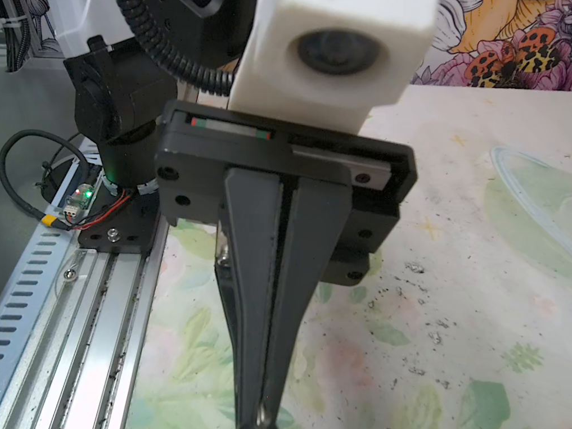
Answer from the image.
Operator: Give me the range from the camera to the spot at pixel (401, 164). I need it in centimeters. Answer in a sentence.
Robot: In camera coordinates, the spot at pixel (401, 164) has a depth of 15.4 cm.
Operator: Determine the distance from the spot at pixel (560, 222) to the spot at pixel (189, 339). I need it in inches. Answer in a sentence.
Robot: The vector from the spot at pixel (560, 222) to the spot at pixel (189, 339) has a length of 16.6 in.
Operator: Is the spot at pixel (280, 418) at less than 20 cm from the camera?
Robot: nope
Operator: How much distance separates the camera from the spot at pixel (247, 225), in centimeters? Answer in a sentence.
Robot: Along the camera's viewing axis, the spot at pixel (247, 225) is 12.6 cm out.
